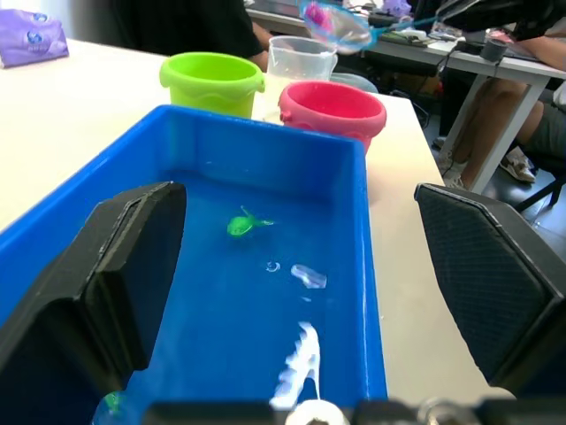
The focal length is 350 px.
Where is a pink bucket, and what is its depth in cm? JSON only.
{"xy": [334, 108], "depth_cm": 41.9}
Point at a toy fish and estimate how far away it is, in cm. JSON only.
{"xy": [240, 225], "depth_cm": 29.2}
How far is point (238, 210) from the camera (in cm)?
31.3
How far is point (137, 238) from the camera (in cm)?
6.3
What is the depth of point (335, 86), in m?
0.41
